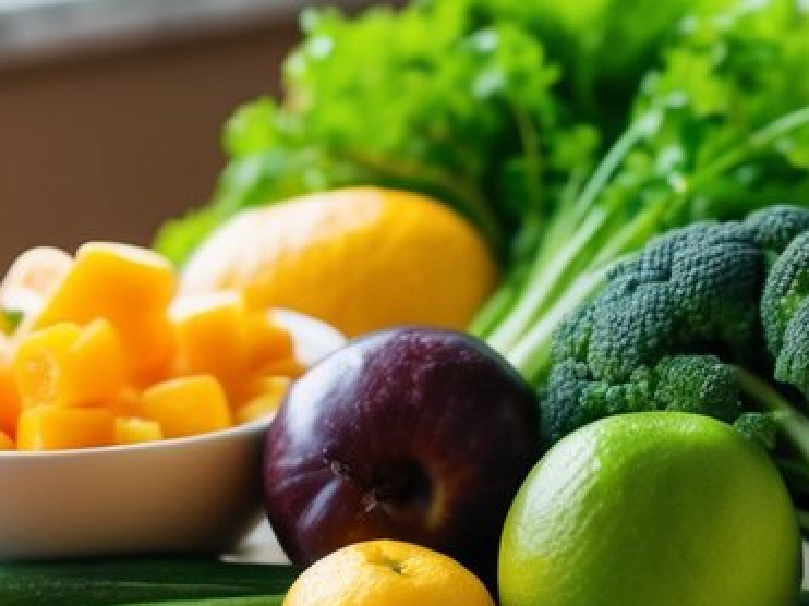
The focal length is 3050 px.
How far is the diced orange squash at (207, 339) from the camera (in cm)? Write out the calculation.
Opposite edges: (230, 294), (230, 397)
Physical size ≈ 3.8 cm
Apparent size = 397 - 294 = 103 px
Distance = focal length · physical size / apparent size = 3050 · 3.8 / 103 = 112.5 cm
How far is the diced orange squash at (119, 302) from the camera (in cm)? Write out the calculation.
Opposite edges: (47, 296), (166, 361)
Physical size ≈ 4.9 cm
Apparent size = √((166 - 47)² + (361 - 296)²) = 136 px
Distance = focal length · physical size / apparent size = 3050 · 4.9 / 136 = 109.9 cm
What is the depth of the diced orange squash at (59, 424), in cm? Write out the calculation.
Opposite edges: (17, 429), (115, 423)
Physical size ≈ 3.4 cm
Apparent size = √((115 - 17)² + (429 - 423)²) = 98 px
Distance = focal length · physical size / apparent size = 3050 · 3.4 / 98 = 105.8 cm
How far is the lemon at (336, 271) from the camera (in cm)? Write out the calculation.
Opposite edges: (182, 267), (494, 265)
Physical size ≈ 12.9 cm
Apparent size = √((494 - 182)² + (267 - 265)²) = 312 px
Distance = focal length · physical size / apparent size = 3050 · 12.9 / 312 = 126.1 cm
